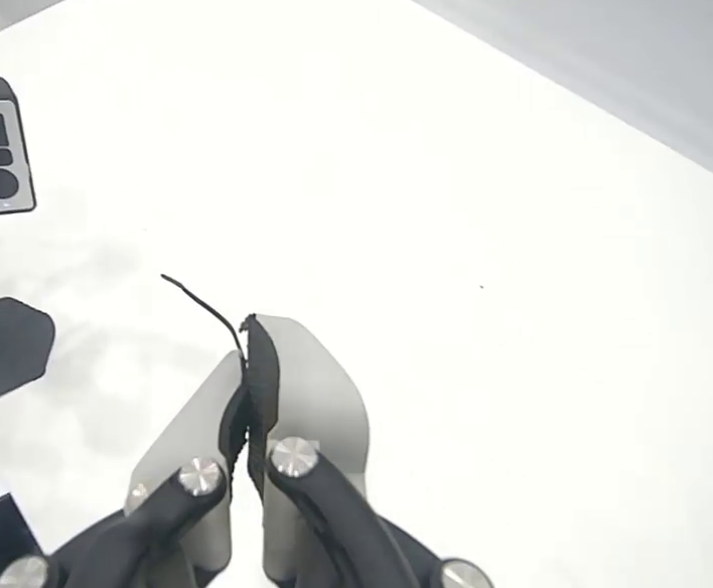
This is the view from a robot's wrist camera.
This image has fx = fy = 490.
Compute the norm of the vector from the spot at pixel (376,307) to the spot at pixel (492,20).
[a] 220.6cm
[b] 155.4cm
[b] 155.4cm

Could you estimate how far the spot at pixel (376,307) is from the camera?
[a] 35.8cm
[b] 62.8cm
[a] 35.8cm

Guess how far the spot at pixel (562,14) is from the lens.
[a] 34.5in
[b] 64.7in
[b] 64.7in

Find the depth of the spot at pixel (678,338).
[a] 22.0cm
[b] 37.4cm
[b] 37.4cm

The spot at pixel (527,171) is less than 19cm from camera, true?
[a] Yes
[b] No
[b] No

